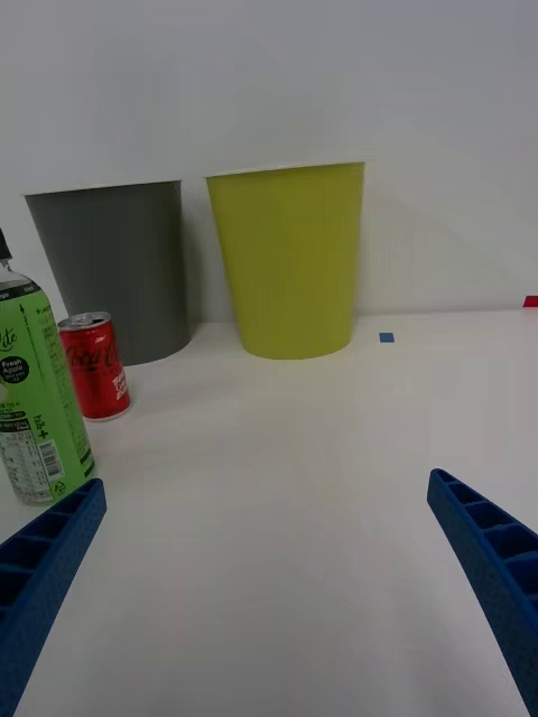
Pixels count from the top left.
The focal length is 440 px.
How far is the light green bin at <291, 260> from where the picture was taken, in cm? Somewhere near 50.7 centimetres.
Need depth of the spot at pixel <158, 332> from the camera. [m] Roughly 0.596 metres from the viewpoint.
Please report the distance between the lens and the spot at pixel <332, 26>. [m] Somewhere near 0.551 metres.
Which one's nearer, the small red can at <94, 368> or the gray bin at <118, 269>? The closer one is the small red can.
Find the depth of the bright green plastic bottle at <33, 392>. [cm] Looks like 30.7 centimetres.
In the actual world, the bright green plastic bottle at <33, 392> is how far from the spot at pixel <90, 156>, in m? The distance is about 0.477 metres.
